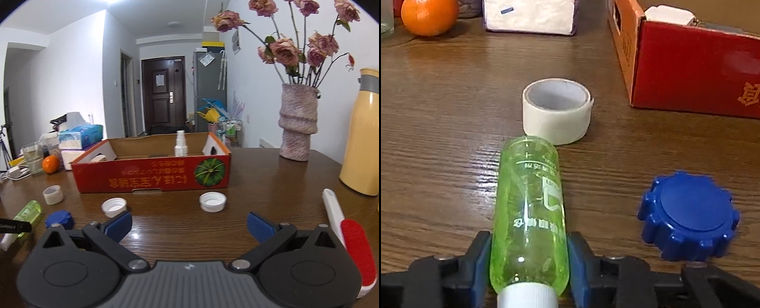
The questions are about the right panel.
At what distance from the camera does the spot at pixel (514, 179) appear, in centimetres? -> 15.8 cm
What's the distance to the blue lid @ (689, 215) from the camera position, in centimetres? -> 17.9 cm
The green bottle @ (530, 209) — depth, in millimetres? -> 142 mm
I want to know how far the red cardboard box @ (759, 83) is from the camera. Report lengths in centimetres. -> 26.4 cm
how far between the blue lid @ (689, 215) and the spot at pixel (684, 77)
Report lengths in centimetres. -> 12.4 cm
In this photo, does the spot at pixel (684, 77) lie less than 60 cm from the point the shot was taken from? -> yes
